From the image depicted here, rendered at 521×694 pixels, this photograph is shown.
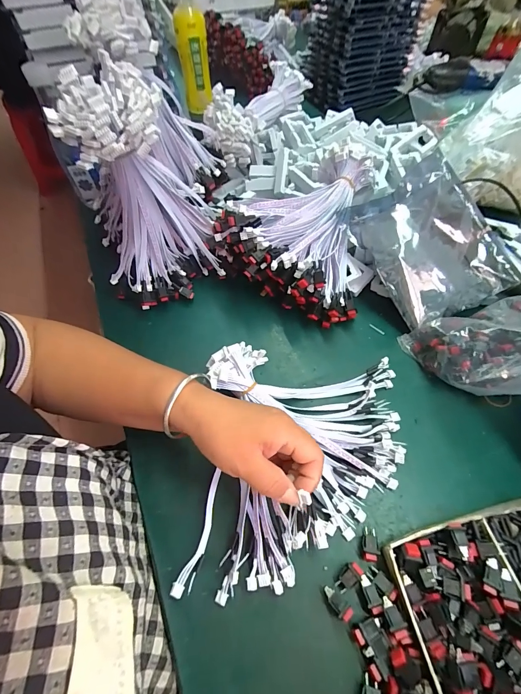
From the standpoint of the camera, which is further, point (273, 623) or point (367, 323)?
point (367, 323)

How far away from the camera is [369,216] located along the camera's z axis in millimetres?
397

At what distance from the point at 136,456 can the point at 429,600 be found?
0.929 ft

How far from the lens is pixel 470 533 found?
10.90 inches

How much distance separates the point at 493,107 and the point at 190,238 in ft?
1.625

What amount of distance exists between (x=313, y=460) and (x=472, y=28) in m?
1.110

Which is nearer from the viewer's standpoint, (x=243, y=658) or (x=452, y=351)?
(x=243, y=658)

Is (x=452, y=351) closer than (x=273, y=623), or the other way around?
(x=273, y=623)

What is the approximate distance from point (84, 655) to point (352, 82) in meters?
0.959

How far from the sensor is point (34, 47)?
1.392ft

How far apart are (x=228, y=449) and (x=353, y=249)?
1.152ft

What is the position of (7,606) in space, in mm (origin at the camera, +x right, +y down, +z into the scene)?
(-120, 124, 151)

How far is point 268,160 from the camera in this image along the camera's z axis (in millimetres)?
555

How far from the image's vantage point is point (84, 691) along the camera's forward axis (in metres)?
0.154

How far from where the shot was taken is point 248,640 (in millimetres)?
255

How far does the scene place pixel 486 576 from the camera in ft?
0.836

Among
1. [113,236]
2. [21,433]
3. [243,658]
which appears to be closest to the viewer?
[21,433]

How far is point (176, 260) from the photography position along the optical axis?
1.418 ft

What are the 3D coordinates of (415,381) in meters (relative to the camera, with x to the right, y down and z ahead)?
(0.184, 0.041, 0.377)

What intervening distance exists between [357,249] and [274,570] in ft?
1.300

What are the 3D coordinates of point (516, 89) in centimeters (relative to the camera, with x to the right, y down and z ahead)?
(36.8, -37.1, 45.7)

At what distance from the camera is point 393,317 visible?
0.428m

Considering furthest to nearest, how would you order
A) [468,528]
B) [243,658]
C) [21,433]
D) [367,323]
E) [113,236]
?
[113,236] > [367,323] > [468,528] > [243,658] > [21,433]
